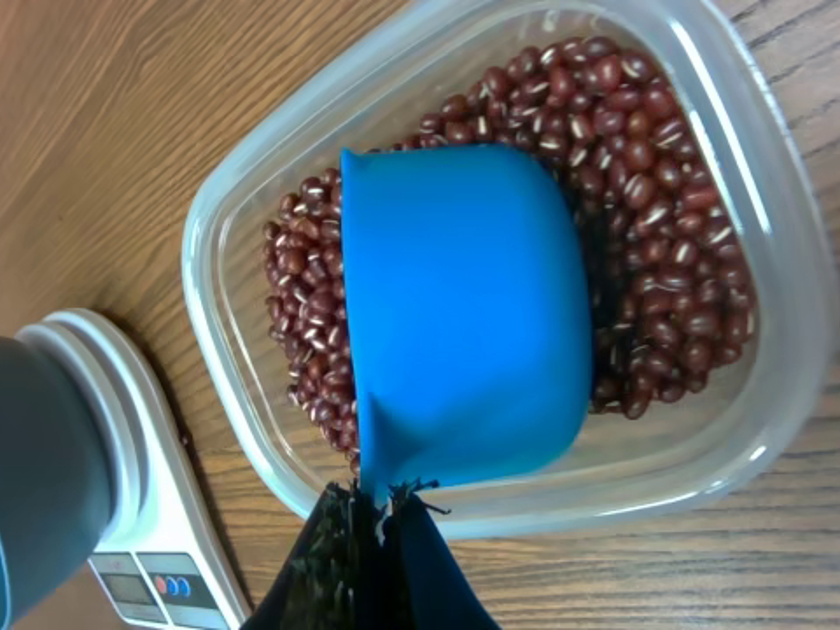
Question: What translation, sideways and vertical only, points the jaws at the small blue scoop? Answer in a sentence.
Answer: Move the gripper 0.016 meters to the right and 0.025 meters up.

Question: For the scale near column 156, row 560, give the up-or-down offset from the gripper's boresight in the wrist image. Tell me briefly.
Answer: Just 0.215 meters down.

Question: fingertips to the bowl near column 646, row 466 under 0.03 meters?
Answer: No.

